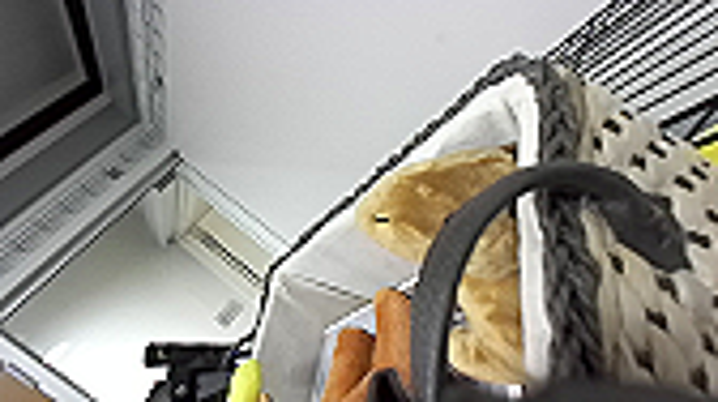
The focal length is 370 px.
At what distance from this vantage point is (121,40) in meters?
1.155

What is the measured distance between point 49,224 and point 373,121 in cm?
115.4

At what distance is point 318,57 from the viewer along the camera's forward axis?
846 millimetres

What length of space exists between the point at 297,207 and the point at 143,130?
71.2cm

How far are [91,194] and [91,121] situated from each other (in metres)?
0.287

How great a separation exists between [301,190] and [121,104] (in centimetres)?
82.5

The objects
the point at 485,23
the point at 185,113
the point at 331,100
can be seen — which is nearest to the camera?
the point at 485,23

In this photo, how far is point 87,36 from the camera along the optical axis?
1.273 m

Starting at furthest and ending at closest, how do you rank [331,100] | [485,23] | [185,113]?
[185,113] → [331,100] → [485,23]

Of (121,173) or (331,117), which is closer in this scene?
(331,117)

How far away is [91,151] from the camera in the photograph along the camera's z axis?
1.375 m

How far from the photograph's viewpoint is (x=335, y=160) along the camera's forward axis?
108.1cm

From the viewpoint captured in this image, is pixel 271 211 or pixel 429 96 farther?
pixel 271 211

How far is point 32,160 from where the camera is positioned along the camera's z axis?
127.0 centimetres

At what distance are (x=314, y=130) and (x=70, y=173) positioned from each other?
93.4 centimetres

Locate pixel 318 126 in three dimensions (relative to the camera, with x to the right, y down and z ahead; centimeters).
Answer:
(-8.1, -21.2, 101.2)

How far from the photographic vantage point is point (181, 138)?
4.755 feet

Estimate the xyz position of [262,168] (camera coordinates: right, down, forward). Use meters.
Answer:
(-0.301, -0.125, 1.312)

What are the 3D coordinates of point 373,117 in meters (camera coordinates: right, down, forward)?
(0.061, -0.208, 0.894)

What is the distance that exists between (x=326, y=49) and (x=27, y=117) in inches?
46.14

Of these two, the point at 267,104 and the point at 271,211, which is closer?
the point at 267,104

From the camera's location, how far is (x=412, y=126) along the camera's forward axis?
2.809 feet

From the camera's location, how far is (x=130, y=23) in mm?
1074
